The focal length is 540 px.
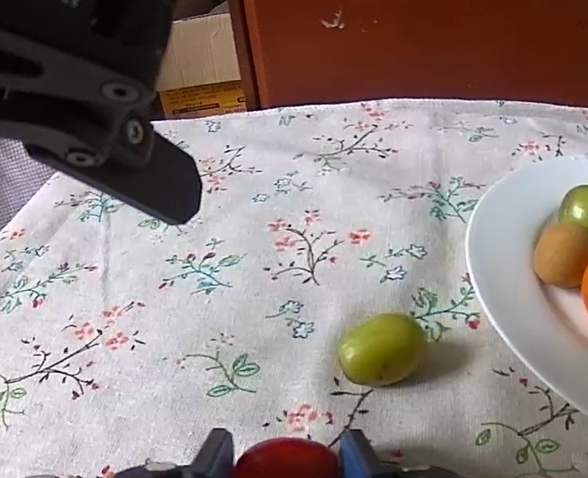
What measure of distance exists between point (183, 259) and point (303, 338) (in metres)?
0.087

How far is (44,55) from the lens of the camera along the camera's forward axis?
0.067m

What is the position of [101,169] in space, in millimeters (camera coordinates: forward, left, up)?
(112, 41, 15)

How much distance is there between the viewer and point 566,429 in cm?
15.8

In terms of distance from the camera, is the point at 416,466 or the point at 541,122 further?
the point at 541,122

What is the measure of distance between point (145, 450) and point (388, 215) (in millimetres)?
160

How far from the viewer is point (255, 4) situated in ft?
1.164

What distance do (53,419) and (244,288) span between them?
0.099 meters

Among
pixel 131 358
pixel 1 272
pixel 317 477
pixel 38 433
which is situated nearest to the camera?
pixel 317 477

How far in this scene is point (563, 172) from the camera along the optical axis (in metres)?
0.267

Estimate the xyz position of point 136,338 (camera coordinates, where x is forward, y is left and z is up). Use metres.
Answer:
(0.223, 0.067, -0.041)

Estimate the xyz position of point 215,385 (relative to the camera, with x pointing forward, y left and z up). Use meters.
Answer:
(0.196, 0.029, -0.054)

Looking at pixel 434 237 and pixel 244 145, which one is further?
pixel 244 145

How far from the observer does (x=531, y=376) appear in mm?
178

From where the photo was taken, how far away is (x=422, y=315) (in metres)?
0.214

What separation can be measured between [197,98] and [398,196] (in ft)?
1.086

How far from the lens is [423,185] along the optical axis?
11.59 inches

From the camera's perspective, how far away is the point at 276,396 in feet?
0.619

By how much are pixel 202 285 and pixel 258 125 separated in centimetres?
16.7

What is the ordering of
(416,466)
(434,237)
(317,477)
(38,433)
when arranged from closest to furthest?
1. (317,477)
2. (416,466)
3. (38,433)
4. (434,237)

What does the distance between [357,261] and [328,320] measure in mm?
40

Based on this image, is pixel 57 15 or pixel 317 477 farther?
pixel 317 477

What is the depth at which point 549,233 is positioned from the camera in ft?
0.670
